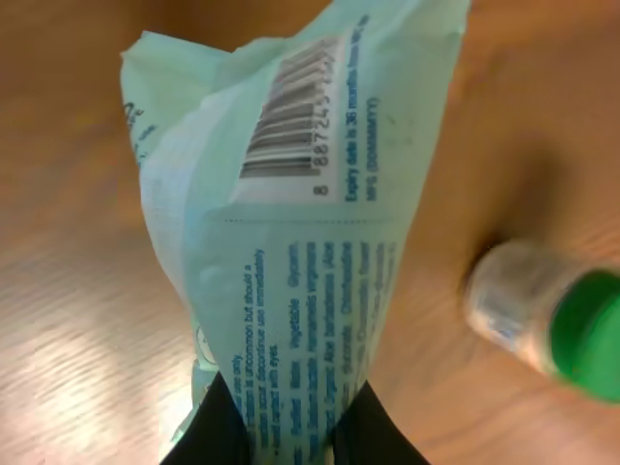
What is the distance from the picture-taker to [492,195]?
269mm

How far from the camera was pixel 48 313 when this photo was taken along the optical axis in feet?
0.63

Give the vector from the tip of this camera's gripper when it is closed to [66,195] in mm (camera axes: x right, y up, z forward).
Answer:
(-104, 51, 88)

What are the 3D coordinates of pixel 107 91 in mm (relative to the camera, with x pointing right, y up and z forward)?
(-90, 63, 180)

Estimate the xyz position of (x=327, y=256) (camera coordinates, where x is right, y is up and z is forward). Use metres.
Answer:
(0.003, -0.004, 0.065)

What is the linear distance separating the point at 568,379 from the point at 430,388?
0.09 m

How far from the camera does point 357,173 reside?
66 millimetres

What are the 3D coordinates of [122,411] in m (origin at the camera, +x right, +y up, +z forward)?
(-0.100, -0.095, 0.215)

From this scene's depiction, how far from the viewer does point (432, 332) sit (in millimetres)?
277

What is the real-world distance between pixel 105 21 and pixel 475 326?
0.27m

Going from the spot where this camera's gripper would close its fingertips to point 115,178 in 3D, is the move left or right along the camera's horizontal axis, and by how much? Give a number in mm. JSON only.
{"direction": "left", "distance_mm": 83}

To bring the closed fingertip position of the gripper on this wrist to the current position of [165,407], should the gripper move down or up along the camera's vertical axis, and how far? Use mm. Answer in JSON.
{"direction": "down", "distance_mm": 61}

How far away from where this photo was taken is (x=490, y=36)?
0.24 m

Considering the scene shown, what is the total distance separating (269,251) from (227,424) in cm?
2.7

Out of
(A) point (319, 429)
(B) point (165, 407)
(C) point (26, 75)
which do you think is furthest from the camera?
(B) point (165, 407)

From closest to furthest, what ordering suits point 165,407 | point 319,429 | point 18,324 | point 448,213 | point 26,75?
point 319,429, point 26,75, point 18,324, point 165,407, point 448,213

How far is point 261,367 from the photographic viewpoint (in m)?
0.07

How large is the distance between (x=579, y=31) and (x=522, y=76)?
0.05 metres

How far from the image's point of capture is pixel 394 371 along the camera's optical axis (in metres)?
0.27

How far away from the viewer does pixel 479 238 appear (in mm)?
273

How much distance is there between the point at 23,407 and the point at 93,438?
3.9 centimetres

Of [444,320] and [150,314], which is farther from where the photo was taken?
[444,320]

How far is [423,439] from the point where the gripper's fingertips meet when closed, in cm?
24.3

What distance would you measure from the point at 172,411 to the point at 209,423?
189 mm

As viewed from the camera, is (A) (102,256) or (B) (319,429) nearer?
(B) (319,429)

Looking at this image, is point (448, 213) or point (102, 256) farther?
point (448, 213)

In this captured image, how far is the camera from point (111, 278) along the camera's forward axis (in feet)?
0.65
